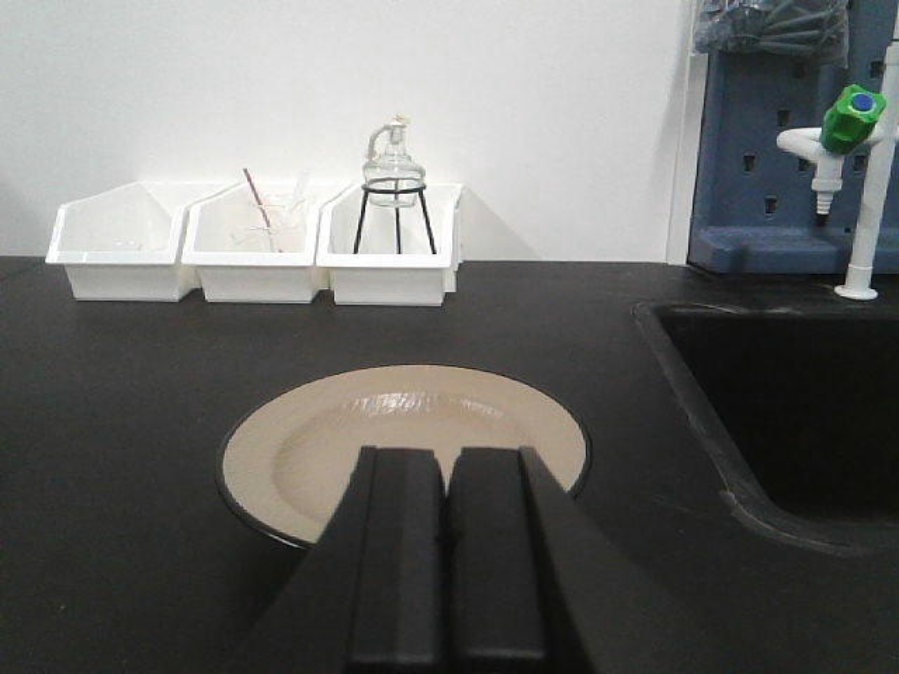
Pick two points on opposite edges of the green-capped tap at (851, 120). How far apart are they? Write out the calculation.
True size ~ 3.8 cm
Opposite edges: (831, 110), (872, 131)
Size in the image = sqrt((872 - 831)**2 + (131 - 110)**2) = 46 px
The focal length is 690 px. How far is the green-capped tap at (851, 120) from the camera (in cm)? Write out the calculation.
Distance = focal length * true size / size in the image = 690 * 3.8 / 46 = 57.0 cm
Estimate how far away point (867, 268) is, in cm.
80.5
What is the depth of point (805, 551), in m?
0.395
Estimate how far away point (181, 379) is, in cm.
62.3
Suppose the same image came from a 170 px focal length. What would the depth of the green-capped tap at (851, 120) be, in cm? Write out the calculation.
Distance = focal length * true size / size in the image = 170 * 3.8 / 46 = 14.0 cm
